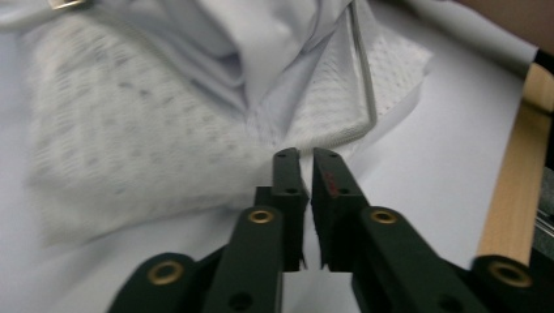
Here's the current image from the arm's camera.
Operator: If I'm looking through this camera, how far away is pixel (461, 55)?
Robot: approximately 0.238 m
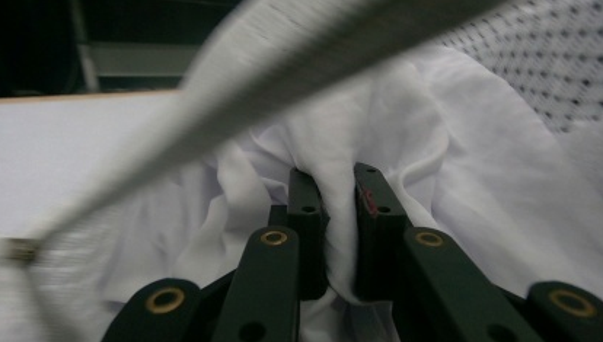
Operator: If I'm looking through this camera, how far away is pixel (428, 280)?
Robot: approximately 0.058 m
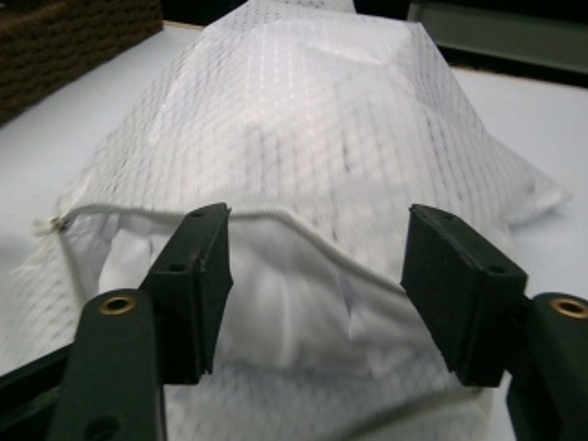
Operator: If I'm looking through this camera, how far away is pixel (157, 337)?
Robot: approximately 0.063 m
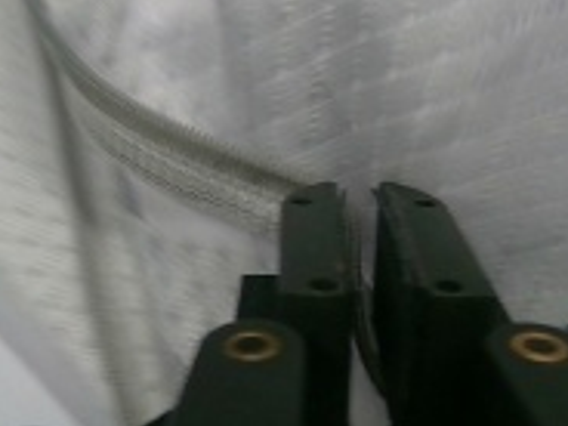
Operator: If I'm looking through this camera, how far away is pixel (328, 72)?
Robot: approximately 0.136 m
